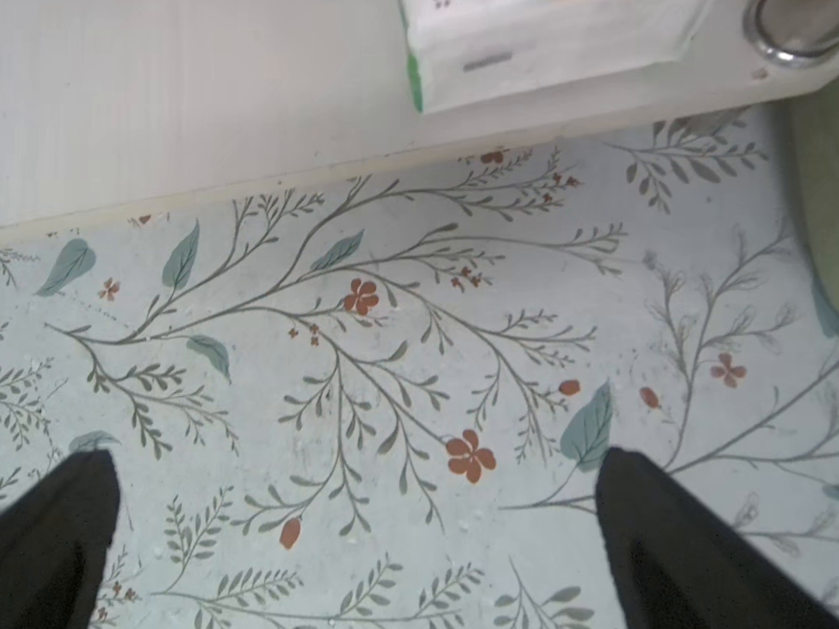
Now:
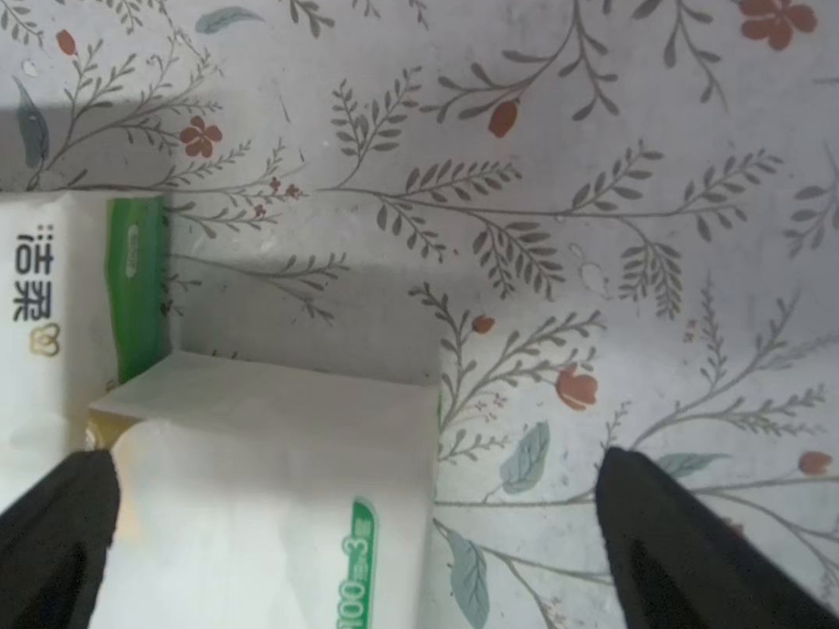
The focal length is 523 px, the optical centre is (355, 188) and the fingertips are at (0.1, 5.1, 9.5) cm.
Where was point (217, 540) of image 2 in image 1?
out of view
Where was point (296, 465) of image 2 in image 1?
out of view
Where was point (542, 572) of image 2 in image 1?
out of view
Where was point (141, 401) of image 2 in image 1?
out of view
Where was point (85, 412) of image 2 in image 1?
out of view
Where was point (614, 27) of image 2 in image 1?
[365, 460]
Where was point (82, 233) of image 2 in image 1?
out of view
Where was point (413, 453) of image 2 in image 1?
out of view
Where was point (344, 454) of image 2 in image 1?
out of view
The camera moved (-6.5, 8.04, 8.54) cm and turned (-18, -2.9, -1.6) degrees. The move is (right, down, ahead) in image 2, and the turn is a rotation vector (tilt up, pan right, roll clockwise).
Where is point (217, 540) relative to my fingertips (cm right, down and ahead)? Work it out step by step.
In image 1: out of view, so can't triangulate
Depth ≈ 12.3 cm
Right of the camera ≈ -3.3 cm
Down from the camera ≈ 7.7 cm
Offset = (right, down, depth) - fingertips = (-3.3, 7.7, 12.3) - (0.1, 5.1, 9.5) = (-3.4, 2.6, 2.8) cm
Between the fingers? no
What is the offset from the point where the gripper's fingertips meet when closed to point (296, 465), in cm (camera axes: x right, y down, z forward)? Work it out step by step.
In image 1: out of view, so can't triangulate
Depth ≈ 12.1 cm
Right of the camera ≈ -1.4 cm
Down from the camera ≈ 6.0 cm
Offset = (right, down, depth) - fingertips = (-1.4, 6.0, 12.1) - (0.1, 5.1, 9.5) = (-1.5, 0.9, 2.6) cm
Between the fingers? no
